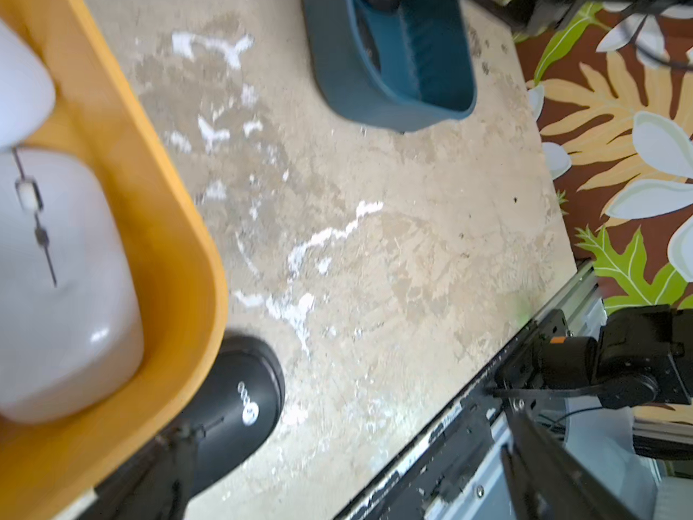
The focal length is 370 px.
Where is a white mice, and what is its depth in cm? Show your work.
Pixel: (33, 281)
Opposite edges: (2, 153), (80, 409)
Size in pixels = √((80 − 2)² + (409 − 153)²) = 268 px
True size ≈ 10.8 cm
Distance = focal length × true size ÷ size in pixels = 370 × 10.8 ÷ 268 = 14.9 cm
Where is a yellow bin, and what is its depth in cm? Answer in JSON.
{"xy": [175, 229], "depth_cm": 16.5}
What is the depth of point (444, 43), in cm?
38.0
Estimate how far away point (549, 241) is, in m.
0.576
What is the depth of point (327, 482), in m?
0.250
